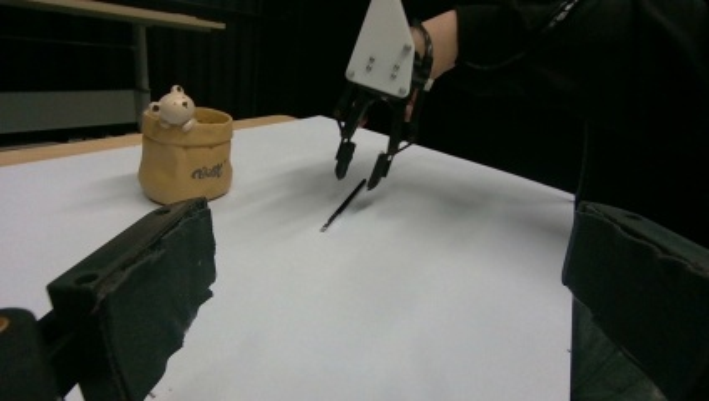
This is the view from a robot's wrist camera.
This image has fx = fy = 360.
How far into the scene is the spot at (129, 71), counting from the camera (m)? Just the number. 1.77
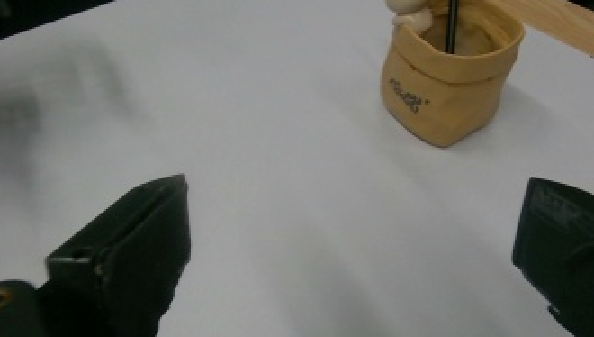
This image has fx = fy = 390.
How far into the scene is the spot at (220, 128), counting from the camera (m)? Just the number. 0.32
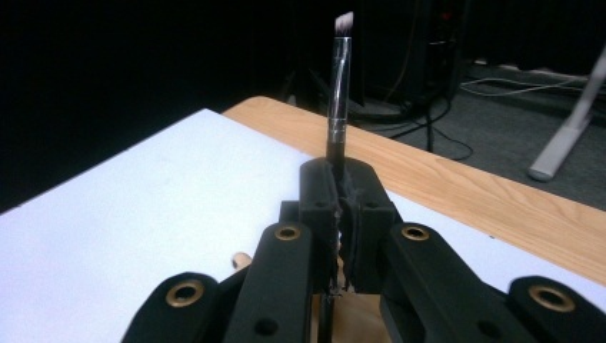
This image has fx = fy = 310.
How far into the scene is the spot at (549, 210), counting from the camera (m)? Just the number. 0.28
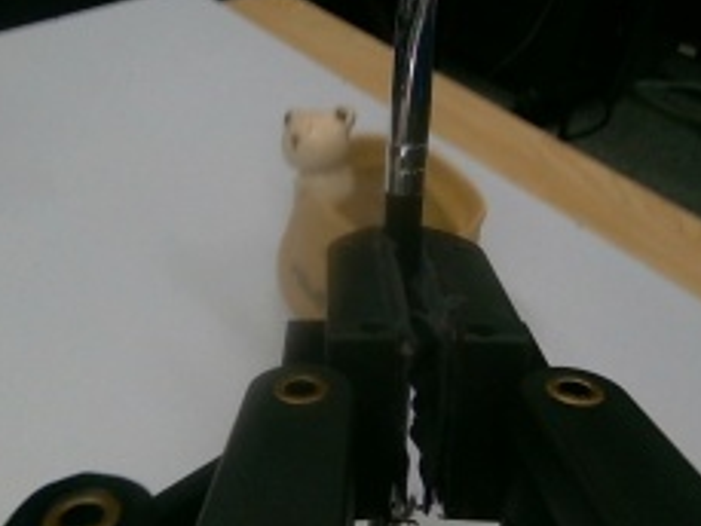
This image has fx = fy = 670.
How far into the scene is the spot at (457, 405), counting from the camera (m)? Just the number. 0.08
